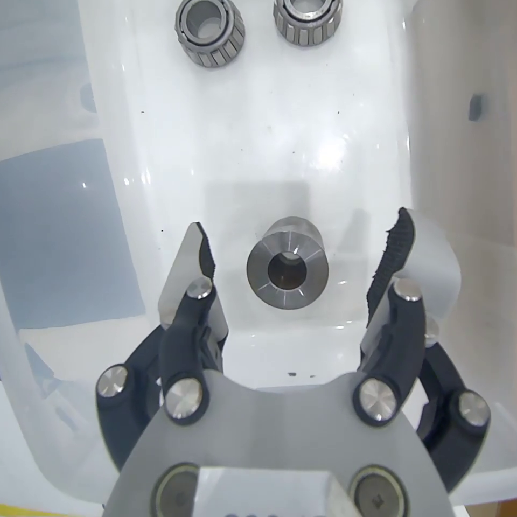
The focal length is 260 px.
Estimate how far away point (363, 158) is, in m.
0.16
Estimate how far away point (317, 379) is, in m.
0.18
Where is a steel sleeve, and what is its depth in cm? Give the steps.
Position in the image: (286, 270)
Endpoints: (261, 240), (322, 291)
Span in pixels = √((322 − 261)² + (291 − 240)²) = 80 px
True span ≈ 3.6 cm
Distance from the camera = focal length × true span ÷ span in pixels = 260 × 3.6 ÷ 80 = 11.7 cm
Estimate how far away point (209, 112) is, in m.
0.16
